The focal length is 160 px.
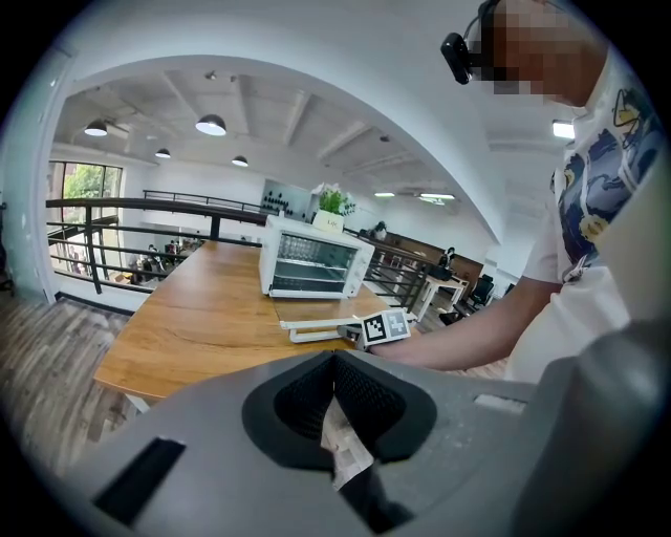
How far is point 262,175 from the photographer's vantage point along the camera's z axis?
469.1cm

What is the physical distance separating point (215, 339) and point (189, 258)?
568 mm

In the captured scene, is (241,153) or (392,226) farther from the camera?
(392,226)

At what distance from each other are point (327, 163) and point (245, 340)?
21.672 ft

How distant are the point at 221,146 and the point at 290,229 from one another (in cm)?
607.9

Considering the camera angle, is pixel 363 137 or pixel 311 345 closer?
pixel 311 345

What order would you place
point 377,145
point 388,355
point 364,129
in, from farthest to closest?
point 377,145
point 364,129
point 388,355

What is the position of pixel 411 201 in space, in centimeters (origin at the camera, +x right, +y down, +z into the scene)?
(306.8, -267.1, 576.8)

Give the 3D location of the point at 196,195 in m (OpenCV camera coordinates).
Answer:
(-4.523, -2.347, 3.872)

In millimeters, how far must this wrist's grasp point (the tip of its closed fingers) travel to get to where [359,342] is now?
282

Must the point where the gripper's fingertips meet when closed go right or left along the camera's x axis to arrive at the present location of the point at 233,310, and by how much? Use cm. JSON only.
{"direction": "left", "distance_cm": 34.6}

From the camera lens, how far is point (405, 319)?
1.083 ft

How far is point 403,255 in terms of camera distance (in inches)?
72.72

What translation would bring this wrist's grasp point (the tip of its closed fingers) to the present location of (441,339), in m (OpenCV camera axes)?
(0.226, 0.105, 0.182)

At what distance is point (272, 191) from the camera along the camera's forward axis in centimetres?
522.5

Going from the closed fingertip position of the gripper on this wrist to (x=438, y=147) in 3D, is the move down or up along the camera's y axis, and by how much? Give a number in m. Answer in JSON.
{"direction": "up", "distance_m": 1.608}

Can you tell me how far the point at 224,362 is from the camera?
0.29m

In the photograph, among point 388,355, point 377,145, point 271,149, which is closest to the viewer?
point 388,355

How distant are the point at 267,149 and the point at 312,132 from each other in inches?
65.11

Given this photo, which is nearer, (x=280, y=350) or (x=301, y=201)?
(x=280, y=350)

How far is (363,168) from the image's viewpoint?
5.07m

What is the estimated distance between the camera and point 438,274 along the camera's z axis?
2.48 metres

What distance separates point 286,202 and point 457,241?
20.870 feet

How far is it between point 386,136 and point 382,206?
394.3 cm

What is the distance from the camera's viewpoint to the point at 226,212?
0.95 metres

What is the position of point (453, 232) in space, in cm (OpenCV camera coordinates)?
(412.7, -124.3, 472.3)

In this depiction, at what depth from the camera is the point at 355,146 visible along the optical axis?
4025mm
